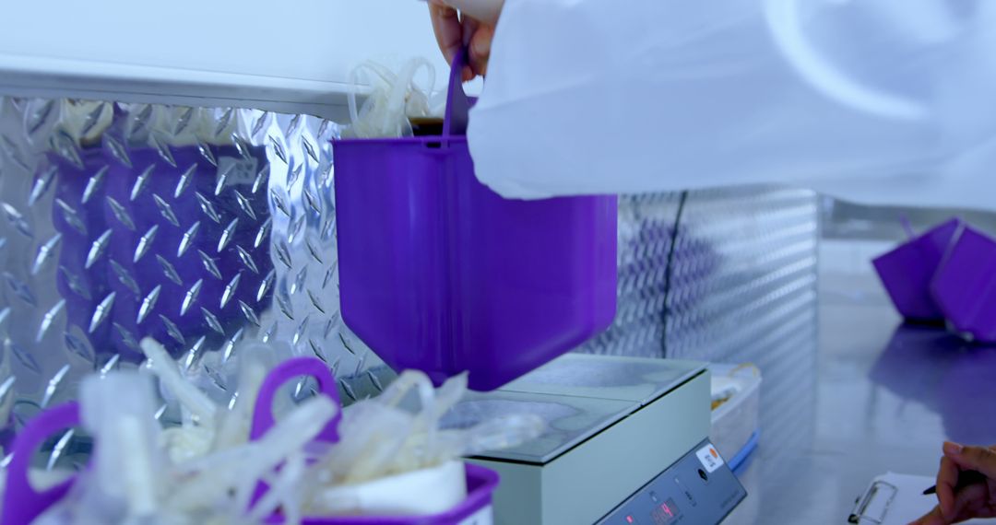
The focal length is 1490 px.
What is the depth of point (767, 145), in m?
1.021
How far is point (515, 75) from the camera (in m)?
1.092
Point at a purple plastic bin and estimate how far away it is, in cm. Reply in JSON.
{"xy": [464, 260], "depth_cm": 123.2}
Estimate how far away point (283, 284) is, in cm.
133.5
